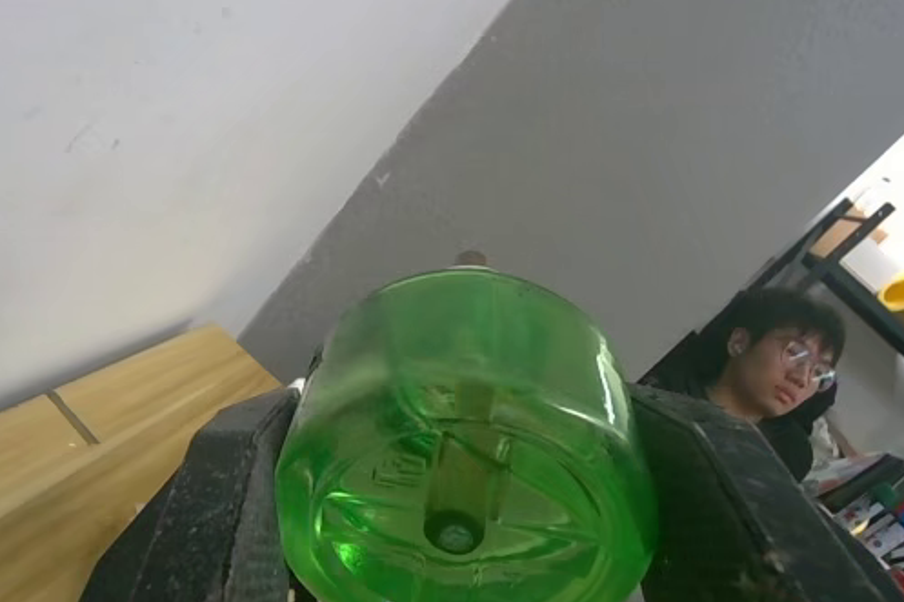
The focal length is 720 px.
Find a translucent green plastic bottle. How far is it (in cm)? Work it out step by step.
Location: (466, 506)
Endpoints: (279, 511), (630, 424)
Size in pixels = √((630 − 279)² + (511 − 424)²) = 362 px
Real size ≈ 4.2 cm
Distance from the camera = focal length × real size ÷ size in pixels = 720 × 4.2 ÷ 362 = 8.4 cm
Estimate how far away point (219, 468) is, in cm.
7.6
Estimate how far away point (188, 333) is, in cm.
59.3
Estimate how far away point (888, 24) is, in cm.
56.2
